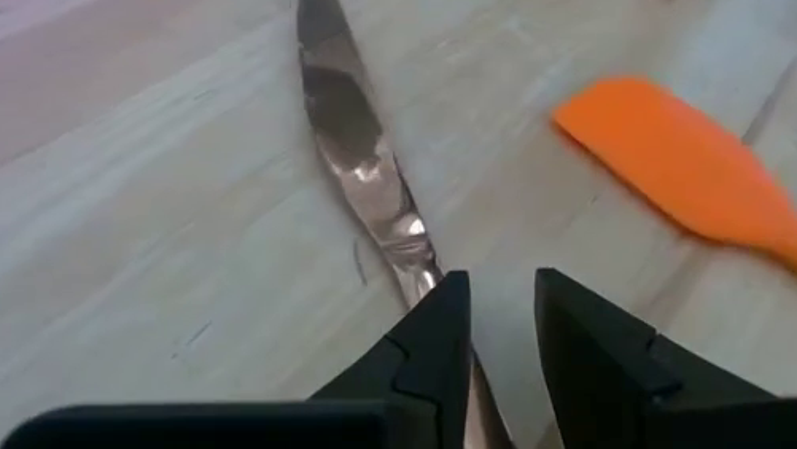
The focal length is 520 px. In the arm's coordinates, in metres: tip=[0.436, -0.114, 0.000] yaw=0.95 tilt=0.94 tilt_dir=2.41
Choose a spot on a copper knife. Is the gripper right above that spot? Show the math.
Copper knife: at (357, 163)
Where the gripper would land: (490, 297)
Gap right in the picture ≈ -0.032 m
Gap up in the picture ≈ 0.036 m
Picture right, in the arm's axes = (cos(yaw), sin(yaw)) = (cos(0.95), sin(0.95)) = (0.582, 0.813)
Picture up, in the arm's axes = (-sin(yaw), cos(yaw)) = (-0.813, 0.582)
Move = gap right * picture right + gap up * picture up = -0.032 * (0.582, 0.813) + 0.036 * (-0.813, 0.582) = (-0.048, -0.005) m
New position = tip + move = (0.436, -0.114) + (-0.048, -0.005) = (0.388, -0.119) m
Length of the move = sqrt((-0.048)^2 + (-0.005)^2) = 0.048 m
Lined up (within 0.02 m)? 0.048 >= 0.02, so no
